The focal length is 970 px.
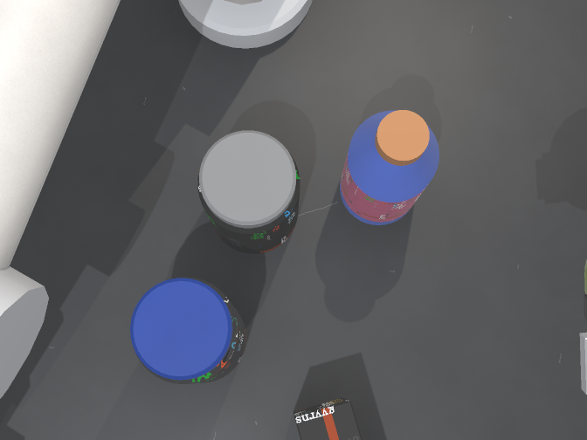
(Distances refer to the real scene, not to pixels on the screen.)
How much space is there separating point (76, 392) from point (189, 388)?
0.08m

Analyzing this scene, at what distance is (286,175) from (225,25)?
0.16 metres

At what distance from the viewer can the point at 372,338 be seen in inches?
27.06

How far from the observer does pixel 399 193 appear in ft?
1.94

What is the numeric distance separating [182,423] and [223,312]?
16.6 centimetres

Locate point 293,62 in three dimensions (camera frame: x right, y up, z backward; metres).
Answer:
(0.000, 0.118, -0.720)

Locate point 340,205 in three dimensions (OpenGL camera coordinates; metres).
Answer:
(0.034, 0.010, -0.703)

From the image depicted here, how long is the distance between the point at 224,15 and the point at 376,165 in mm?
187

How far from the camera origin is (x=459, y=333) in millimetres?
688

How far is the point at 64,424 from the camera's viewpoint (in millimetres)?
676

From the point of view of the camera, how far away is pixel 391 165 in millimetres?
570

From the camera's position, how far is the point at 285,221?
1.986 feet

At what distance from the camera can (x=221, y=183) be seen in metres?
0.58

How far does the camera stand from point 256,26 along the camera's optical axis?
688 mm

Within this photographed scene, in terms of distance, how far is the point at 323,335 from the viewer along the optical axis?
0.69 m

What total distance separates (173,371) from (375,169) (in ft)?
0.55

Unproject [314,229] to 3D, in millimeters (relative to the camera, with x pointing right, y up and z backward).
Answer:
(15, -7, -700)

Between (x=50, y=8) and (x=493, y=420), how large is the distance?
1.476 ft
